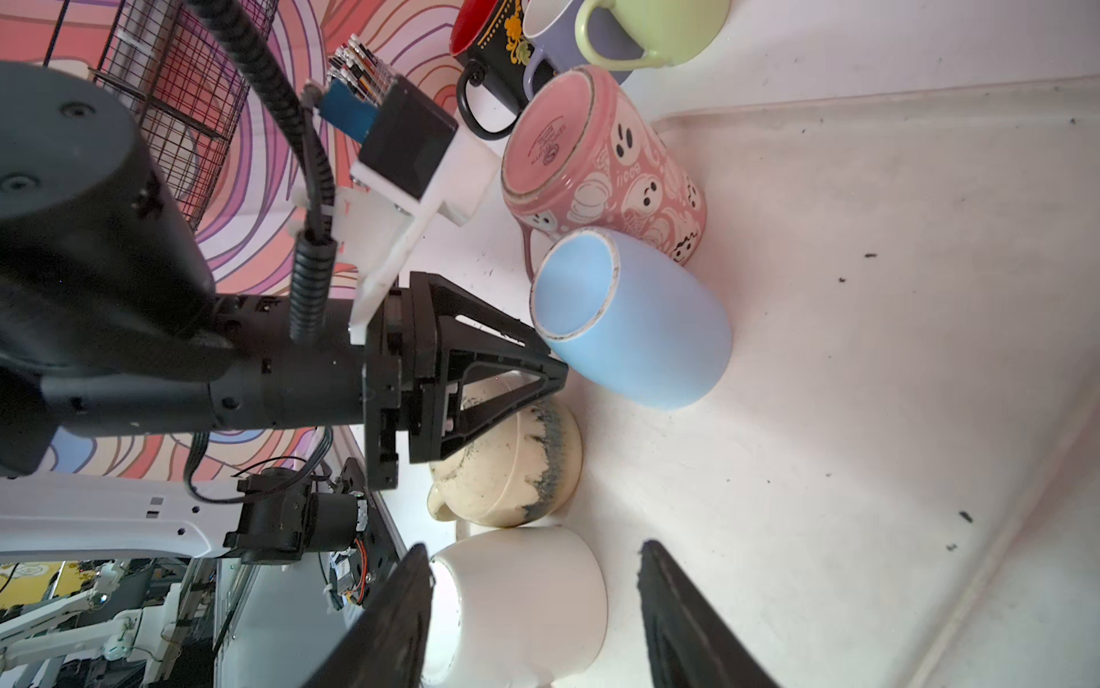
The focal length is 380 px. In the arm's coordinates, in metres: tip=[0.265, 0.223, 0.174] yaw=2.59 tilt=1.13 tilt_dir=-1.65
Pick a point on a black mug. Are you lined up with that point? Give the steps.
Black mug: pixel (490, 49)
Going straight down, the gripper lands at: (739, 554)
Error right in the picture ≈ -0.096 m
Error up in the picture ≈ 0.415 m
Picture right, in the arm's axes = (cos(yaw), sin(yaw)) = (cos(2.59), sin(2.59)) = (-0.852, 0.524)
Picture up, in the arm's axes = (-sin(yaw), cos(yaw)) = (-0.524, -0.852)
Move = error right * picture right + error up * picture up = -0.096 * (-0.852, 0.524) + 0.415 * (-0.524, -0.852) = (-0.136, -0.404) m
New position = tip + move = (0.265, 0.223) + (-0.136, -0.404) = (0.129, -0.181) m
Length of the move = sqrt((-0.136)^2 + (-0.404)^2) = 0.426 m
Lined up (within 0.02 m)? 0.426 >= 0.02, so no
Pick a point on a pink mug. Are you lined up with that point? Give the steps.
Pink mug: pixel (590, 170)
Going straight down, the gripper lands at: (739, 554)
Error right in the picture ≈ 0.004 m
Error up in the picture ≈ 0.165 m
Picture right, in the arm's axes = (cos(yaw), sin(yaw)) = (cos(2.59), sin(2.59)) = (-0.852, 0.524)
Picture up, in the arm's axes = (-sin(yaw), cos(yaw)) = (-0.524, -0.852)
Move = error right * picture right + error up * picture up = 0.004 * (-0.852, 0.524) + 0.165 * (-0.524, -0.852) = (-0.090, -0.138) m
New position = tip + move = (0.265, 0.223) + (-0.090, -0.138) = (0.175, 0.085) m
Length of the move = sqrt((-0.090)^2 + (-0.138)^2) = 0.165 m
Lined up (within 0.02 m)? 0.165 >= 0.02, so no
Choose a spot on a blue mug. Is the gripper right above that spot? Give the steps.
Blue mug: pixel (624, 313)
Going straight down, the gripper lands at: (739, 554)
Error right in the picture ≈ 0.002 m
Error up in the picture ≈ 0.094 m
Picture right, in the arm's axes = (cos(yaw), sin(yaw)) = (cos(2.59), sin(2.59)) = (-0.852, 0.524)
Picture up, in the arm's axes = (-sin(yaw), cos(yaw)) = (-0.524, -0.852)
Move = error right * picture right + error up * picture up = 0.002 * (-0.852, 0.524) + 0.094 * (-0.524, -0.852) = (-0.051, -0.079) m
New position = tip + move = (0.265, 0.223) + (-0.051, -0.079) = (0.214, 0.144) m
Length of the move = sqrt((-0.051)^2 + (-0.079)^2) = 0.094 m
Lined up (within 0.02 m)? 0.094 >= 0.02, so no
